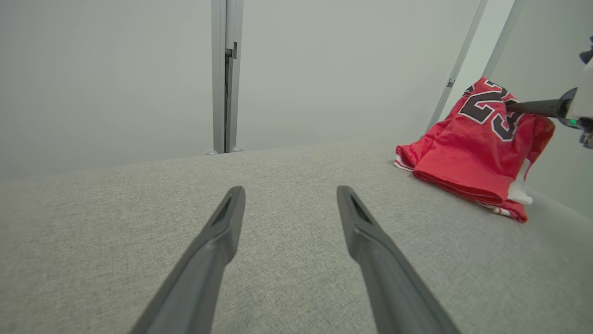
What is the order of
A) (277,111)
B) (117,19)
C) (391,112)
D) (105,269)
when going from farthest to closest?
1. (391,112)
2. (277,111)
3. (117,19)
4. (105,269)

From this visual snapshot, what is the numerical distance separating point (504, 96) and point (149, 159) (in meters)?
0.679

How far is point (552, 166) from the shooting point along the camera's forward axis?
0.776 metres

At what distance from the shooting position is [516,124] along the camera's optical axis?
1.035 feet

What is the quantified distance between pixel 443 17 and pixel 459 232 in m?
0.942

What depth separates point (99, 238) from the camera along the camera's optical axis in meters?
0.159

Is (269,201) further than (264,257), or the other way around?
(269,201)

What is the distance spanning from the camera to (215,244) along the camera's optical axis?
74 millimetres

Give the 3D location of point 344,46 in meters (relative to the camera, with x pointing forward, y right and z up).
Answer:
(0.682, 0.142, 0.357)

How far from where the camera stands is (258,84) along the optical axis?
23.72 inches

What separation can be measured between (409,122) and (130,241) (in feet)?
3.660

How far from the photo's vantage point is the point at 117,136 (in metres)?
0.470

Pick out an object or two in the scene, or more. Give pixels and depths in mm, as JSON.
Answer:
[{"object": "garment", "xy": [471, 152], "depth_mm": 336}]

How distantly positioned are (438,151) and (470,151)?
0.044 metres

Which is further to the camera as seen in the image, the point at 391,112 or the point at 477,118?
the point at 391,112

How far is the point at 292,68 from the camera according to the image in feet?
2.073

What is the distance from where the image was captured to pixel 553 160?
2.531 feet

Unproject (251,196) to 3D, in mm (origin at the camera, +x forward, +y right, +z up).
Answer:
(232, -44, -30)
